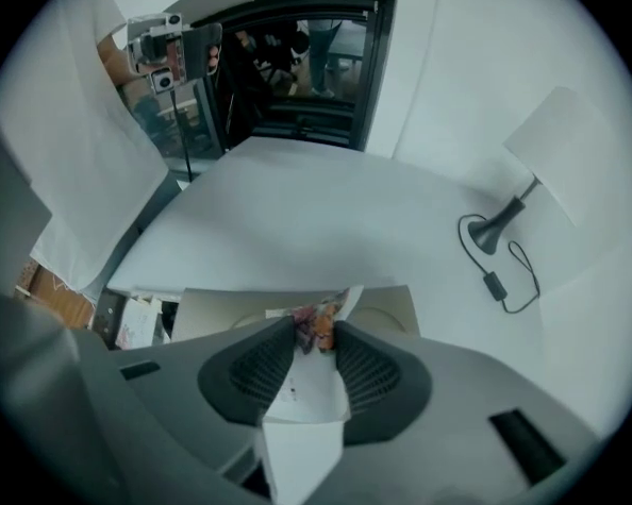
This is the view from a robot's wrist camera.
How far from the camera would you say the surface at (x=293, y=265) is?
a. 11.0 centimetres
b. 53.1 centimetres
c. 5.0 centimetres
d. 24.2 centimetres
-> d
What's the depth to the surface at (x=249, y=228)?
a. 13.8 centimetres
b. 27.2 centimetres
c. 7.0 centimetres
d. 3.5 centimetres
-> b
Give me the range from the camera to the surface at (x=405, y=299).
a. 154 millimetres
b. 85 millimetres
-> a
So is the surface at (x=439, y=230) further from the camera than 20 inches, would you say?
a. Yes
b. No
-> b
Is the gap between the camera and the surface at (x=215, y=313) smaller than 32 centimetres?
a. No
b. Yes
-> b
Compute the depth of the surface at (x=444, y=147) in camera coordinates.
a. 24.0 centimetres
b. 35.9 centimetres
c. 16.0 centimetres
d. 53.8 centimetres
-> b
